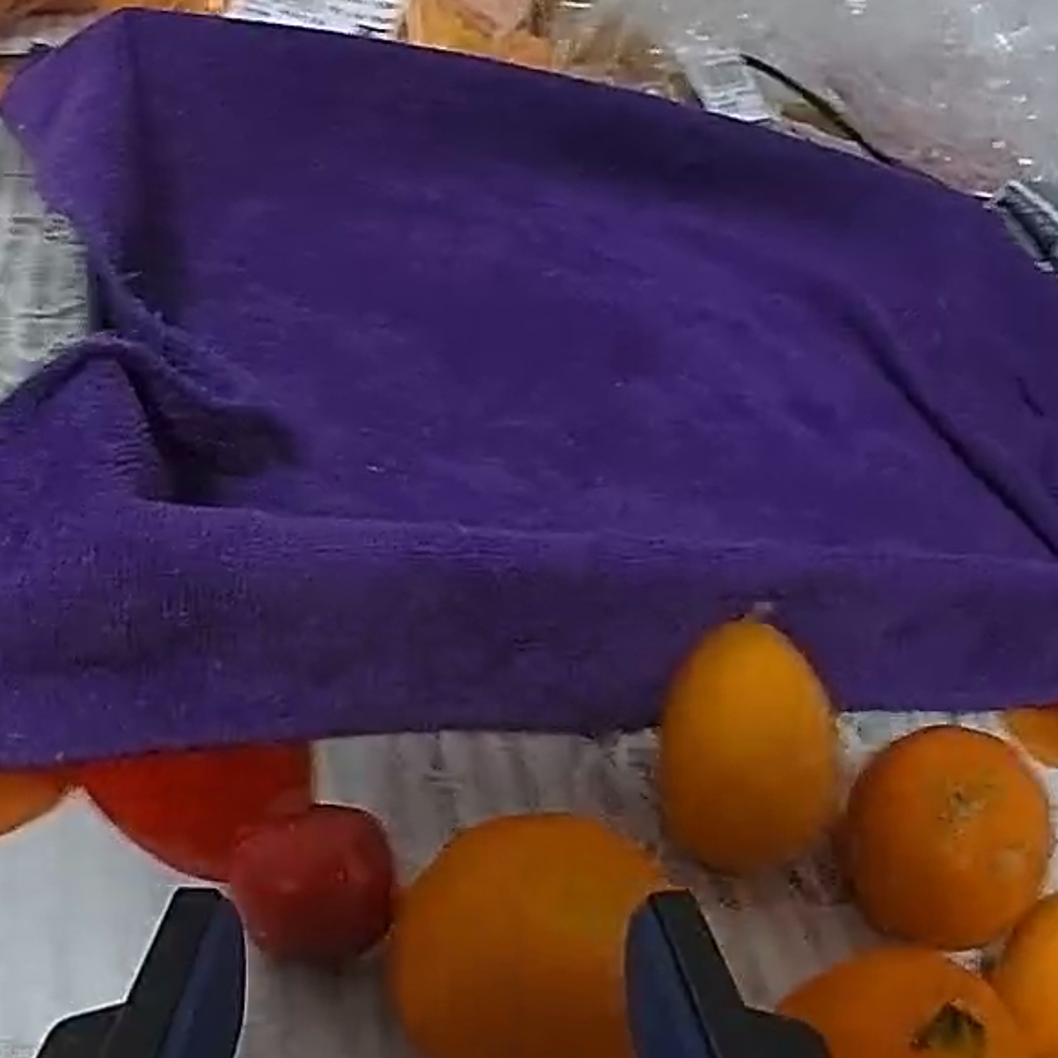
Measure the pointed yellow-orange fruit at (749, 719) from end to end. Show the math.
Actual size ≈ 4.3 cm
Edge pixels: (749, 621), (749, 876)
Size in pixels = 876 - 621 = 255 px
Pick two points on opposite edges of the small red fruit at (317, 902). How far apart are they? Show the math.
Actual size ≈ 2.2 cm
Edge pixels: (289, 813), (336, 963)
Size in pixels = √((336 - 289)² + (963 - 813)²) = 157 px
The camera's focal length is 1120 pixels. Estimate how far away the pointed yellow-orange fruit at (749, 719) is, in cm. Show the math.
Depth = focal length × actual size / size in pixels = 1120 × 4.3 / 255 = 18.9 cm
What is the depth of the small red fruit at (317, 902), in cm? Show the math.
Depth = focal length × actual size / size in pixels = 1120 × 2.2 / 157 = 15.7 cm
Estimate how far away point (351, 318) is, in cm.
25.5
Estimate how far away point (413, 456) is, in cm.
22.8
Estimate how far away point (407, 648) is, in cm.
17.7
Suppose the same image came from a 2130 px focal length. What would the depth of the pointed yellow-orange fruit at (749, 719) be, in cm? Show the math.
Depth = focal length × actual size / size in pixels = 2130 × 4.3 / 255 = 35.9 cm
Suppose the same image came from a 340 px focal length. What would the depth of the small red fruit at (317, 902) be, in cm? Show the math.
Depth = focal length × actual size / size in pixels = 340 × 2.2 / 157 = 4.8 cm
